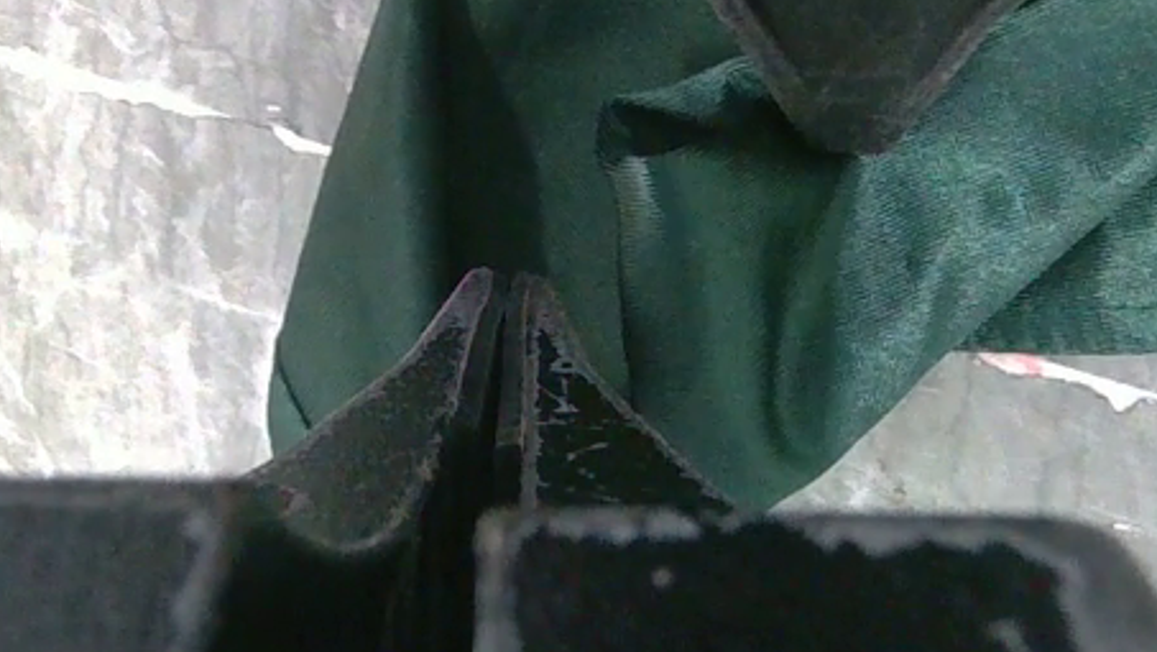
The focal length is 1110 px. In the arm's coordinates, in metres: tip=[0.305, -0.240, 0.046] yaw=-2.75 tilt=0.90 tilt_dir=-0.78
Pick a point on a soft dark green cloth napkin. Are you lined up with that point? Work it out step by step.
Soft dark green cloth napkin: at (1119, 203)
Spot straight below the gripper: (588, 266)
Offset right in the picture ≈ 0.074 m
Offset up in the picture ≈ 0.014 m
Picture right, in the arm's axes = (cos(yaw), sin(yaw)) = (cos(-2.75), sin(-2.75)) = (-0.924, -0.382)
Picture up, in the arm's axes = (-sin(yaw), cos(yaw)) = (0.382, -0.924)
Move = offset right · picture right + offset up · picture up = 0.074 · (-0.924, -0.382) + 0.014 · (0.382, -0.924) = (-0.063, -0.041) m
Target = tip + move = (0.305, -0.240) + (-0.063, -0.041) = (0.242, -0.281) m
Distance to move = √((-0.063)² + (-0.041)²) = 0.075 m
Lined up (within 0.02 m)? 0.075 ≥ 0.02, so no
